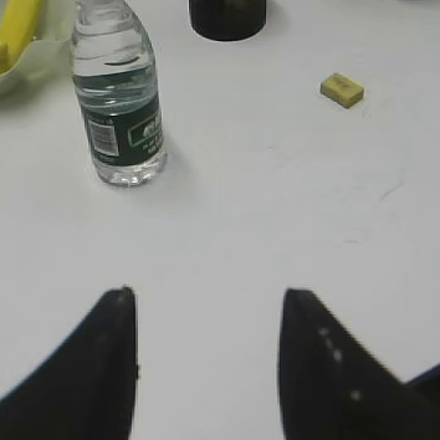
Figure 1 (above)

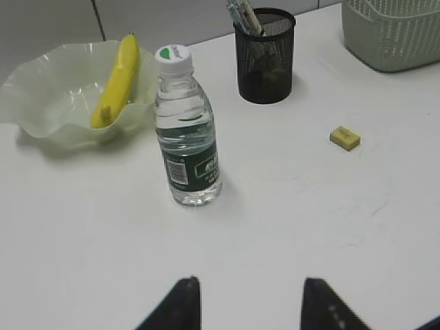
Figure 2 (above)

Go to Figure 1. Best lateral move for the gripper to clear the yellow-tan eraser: left.
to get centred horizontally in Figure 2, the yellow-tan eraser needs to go left.
